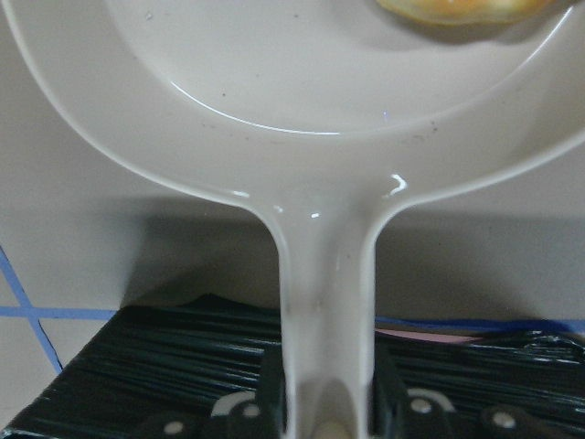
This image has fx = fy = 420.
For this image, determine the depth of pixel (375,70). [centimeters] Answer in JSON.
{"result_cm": 18.5}
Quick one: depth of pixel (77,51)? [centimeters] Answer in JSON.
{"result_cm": 16.6}
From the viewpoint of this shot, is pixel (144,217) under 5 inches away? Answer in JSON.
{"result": false}
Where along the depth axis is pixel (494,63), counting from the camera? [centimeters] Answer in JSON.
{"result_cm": 17.9}
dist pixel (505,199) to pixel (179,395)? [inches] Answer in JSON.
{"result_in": 7.7}
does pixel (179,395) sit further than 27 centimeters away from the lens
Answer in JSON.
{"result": false}
